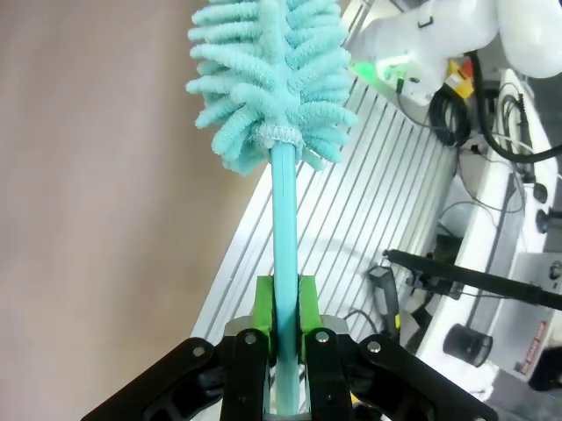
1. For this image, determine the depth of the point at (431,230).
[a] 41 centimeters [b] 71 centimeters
[b] 71 centimeters
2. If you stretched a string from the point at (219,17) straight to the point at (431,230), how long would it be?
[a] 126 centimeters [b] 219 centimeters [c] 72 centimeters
[c] 72 centimeters
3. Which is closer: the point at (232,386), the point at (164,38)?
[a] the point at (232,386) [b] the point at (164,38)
[a] the point at (232,386)
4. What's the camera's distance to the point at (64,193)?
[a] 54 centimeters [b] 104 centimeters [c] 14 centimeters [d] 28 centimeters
[d] 28 centimeters
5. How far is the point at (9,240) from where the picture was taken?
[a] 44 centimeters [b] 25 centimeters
[b] 25 centimeters
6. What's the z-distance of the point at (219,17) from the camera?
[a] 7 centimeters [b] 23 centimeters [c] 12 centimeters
[c] 12 centimeters
